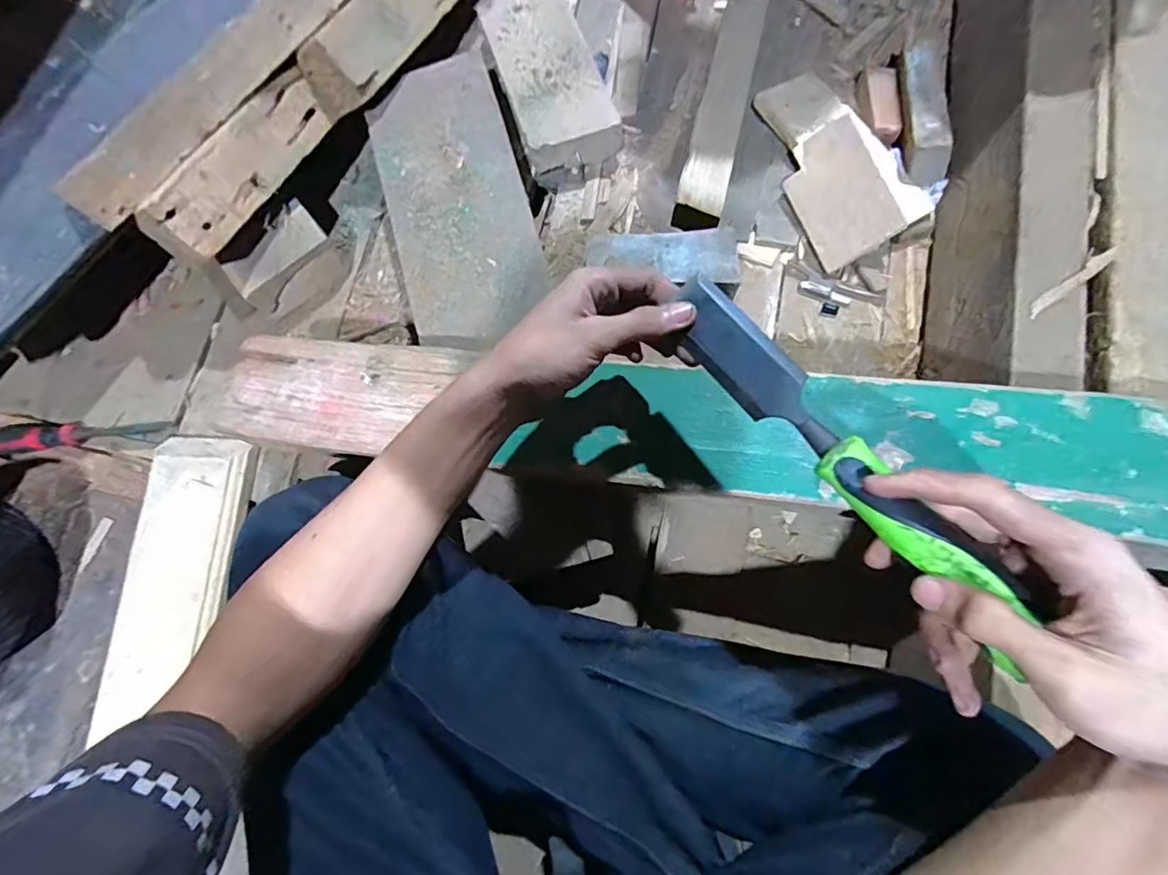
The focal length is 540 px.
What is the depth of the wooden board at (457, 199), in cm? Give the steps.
Edges: (418, 69), (494, 344)
True size ~ 30.0 cm
Size in the image = sqrt((494 - 418)**2 + (344 - 69)**2) = 285 px
Distance from the camera = focal length * true size / size in the image = 540 * 30.0 / 285 = 56.8 cm
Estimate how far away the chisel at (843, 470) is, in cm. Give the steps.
Edges: (683, 286), (1038, 625)
True size ~ 25.3 cm
Size in the image = sqrt((1038 - 683)**2 + (625 - 286)**2) = 491 px
Distance from the camera = focal length * true size / size in the image = 540 * 25.3 / 491 = 27.8 cm
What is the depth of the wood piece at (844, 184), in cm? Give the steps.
Edges: (809, 137), (867, 253)
True size ~ 13.9 cm
Size in the image = sqrt((867 - 809)**2 + (253 - 137)**2) = 130 px
Distance from the camera = focal length * true size / size in the image = 540 * 13.9 / 130 = 57.7 cm
